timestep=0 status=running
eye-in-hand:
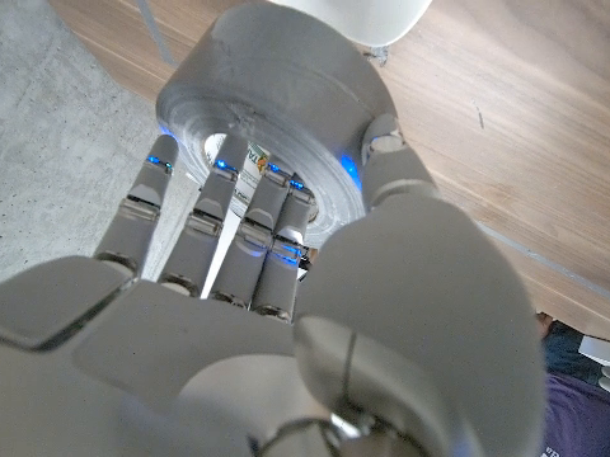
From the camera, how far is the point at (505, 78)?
about 0.223 m
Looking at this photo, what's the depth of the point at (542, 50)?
about 0.196 m
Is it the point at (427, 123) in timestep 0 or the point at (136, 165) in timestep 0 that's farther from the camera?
the point at (136, 165) in timestep 0
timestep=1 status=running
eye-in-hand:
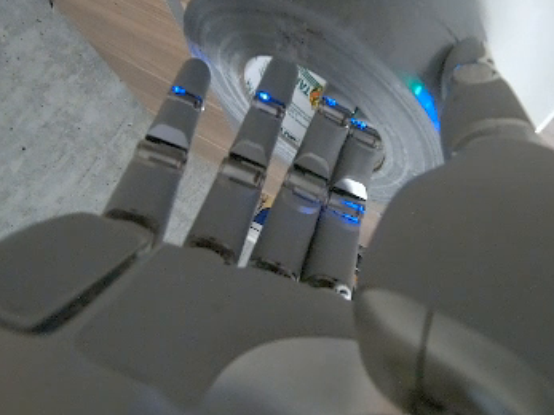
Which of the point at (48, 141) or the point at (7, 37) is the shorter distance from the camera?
the point at (7, 37)
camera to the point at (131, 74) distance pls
about 0.534 m
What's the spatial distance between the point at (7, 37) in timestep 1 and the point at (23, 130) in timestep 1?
about 0.110 m
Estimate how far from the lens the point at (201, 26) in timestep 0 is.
about 0.311 m
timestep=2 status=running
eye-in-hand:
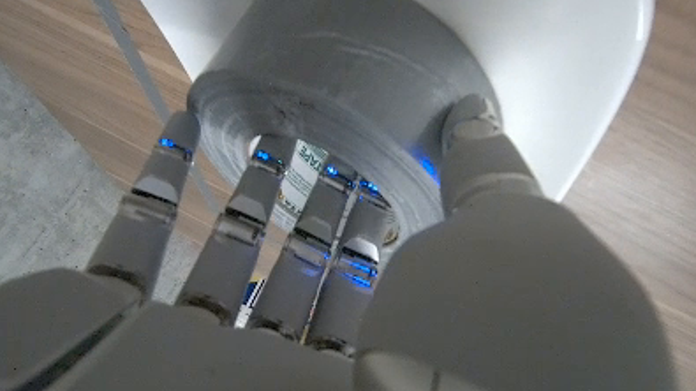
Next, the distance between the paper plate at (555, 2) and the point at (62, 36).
about 0.344 m
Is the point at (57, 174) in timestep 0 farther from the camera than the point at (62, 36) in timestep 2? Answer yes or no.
yes
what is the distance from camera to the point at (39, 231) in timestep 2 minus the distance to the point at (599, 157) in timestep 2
about 0.360 m
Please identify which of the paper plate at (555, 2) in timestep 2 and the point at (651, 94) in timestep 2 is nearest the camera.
the paper plate at (555, 2) in timestep 2
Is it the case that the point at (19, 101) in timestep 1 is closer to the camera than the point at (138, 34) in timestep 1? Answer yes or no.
no
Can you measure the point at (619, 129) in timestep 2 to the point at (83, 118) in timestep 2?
about 0.501 m
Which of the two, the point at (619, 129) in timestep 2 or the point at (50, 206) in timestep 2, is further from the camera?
the point at (50, 206) in timestep 2
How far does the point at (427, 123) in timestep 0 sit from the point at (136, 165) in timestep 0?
about 0.920 m
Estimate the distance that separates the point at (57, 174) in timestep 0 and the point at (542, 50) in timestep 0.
about 0.801 m
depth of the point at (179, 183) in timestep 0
about 1.361 m
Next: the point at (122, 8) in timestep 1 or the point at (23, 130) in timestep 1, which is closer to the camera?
the point at (122, 8) in timestep 1
